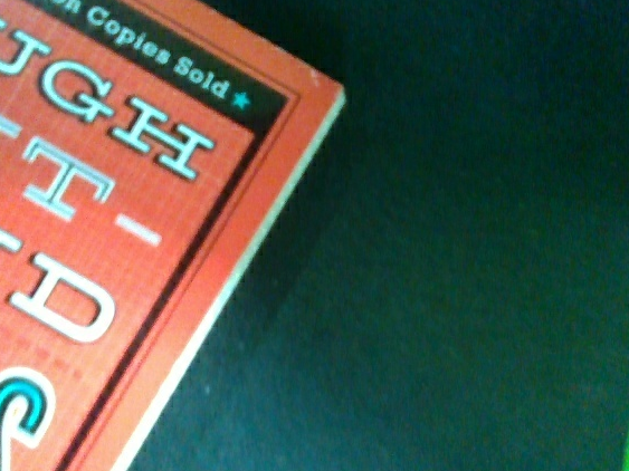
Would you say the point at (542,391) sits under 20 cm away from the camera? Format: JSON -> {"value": true}
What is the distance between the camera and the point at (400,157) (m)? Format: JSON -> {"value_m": 0.129}
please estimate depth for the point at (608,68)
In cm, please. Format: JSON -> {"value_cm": 12.8}
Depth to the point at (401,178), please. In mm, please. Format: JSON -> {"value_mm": 129}
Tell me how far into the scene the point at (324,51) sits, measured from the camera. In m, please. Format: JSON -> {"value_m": 0.128}
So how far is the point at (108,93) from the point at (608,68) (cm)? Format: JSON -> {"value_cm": 9.1}
